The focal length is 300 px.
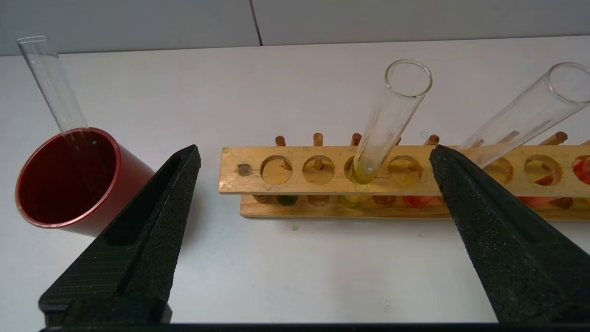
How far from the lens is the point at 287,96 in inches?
13.66

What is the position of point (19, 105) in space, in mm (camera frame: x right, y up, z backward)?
(-352, 75, -380)

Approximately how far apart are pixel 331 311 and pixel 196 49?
1.141ft

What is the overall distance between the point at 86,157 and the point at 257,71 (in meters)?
0.20

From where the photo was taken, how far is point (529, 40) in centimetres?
34.5

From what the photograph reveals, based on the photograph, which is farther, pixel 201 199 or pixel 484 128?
pixel 201 199

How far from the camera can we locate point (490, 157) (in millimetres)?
163

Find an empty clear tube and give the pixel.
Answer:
(51, 82)

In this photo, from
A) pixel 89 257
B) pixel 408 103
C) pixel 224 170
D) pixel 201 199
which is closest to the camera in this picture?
pixel 89 257

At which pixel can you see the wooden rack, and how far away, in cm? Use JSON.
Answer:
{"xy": [332, 177], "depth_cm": 21.2}

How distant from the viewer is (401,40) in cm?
36.2

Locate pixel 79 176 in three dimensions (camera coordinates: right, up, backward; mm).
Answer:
(-194, -12, -270)

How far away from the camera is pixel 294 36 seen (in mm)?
362

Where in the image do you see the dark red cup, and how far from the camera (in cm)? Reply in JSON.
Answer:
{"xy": [69, 180], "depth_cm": 26.2}

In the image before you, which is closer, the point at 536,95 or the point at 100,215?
the point at 536,95

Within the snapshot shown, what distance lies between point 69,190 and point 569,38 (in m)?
0.55

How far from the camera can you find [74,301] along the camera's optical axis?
63mm

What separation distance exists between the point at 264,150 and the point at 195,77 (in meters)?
0.20

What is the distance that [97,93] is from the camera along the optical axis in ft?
1.24

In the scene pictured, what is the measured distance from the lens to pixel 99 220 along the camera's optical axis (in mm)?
223
